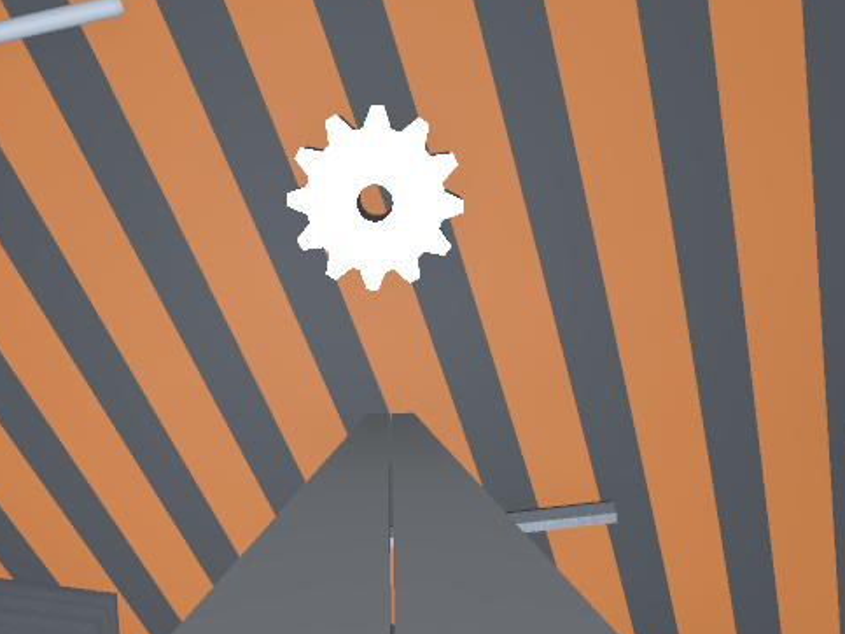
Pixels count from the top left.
The point at x=140, y=114 lies to the gripper's left.
The point at x=205, y=377 lies to the gripper's left.
Right now, the gear is 59 millimetres from the gripper tips.
